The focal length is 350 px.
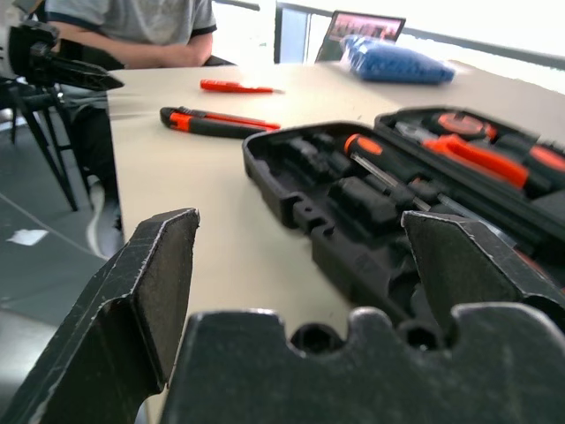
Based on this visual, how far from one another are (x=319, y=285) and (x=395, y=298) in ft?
0.15

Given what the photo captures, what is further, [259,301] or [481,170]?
[481,170]

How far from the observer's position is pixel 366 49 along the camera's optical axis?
0.60 metres

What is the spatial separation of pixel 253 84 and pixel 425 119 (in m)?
0.30

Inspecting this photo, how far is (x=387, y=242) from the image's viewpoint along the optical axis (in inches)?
9.18

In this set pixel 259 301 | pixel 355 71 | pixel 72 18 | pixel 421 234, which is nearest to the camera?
pixel 421 234

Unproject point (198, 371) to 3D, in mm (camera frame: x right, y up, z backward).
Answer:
(-10, -21, -44)

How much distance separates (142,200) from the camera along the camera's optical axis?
27.5cm

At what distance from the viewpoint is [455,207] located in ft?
0.83

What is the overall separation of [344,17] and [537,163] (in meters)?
0.88

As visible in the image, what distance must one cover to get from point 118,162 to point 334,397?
1.089ft

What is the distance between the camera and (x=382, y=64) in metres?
0.59

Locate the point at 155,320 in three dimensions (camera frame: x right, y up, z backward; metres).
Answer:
(-0.023, -0.021, -0.065)

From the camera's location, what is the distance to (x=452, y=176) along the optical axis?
275 mm

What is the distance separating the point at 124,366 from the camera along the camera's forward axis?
6.0 centimetres

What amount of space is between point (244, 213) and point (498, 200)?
185 millimetres

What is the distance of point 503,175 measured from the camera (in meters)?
0.29

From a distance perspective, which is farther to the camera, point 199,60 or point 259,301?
point 199,60

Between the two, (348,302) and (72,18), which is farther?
(72,18)

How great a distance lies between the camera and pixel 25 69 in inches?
16.20

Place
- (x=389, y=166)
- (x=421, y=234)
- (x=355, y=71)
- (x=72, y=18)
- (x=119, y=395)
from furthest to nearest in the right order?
(x=72, y=18) → (x=355, y=71) → (x=389, y=166) → (x=421, y=234) → (x=119, y=395)

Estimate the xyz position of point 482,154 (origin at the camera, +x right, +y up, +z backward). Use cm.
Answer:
(17.7, 4.8, -30.0)

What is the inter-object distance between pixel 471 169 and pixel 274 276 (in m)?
0.19
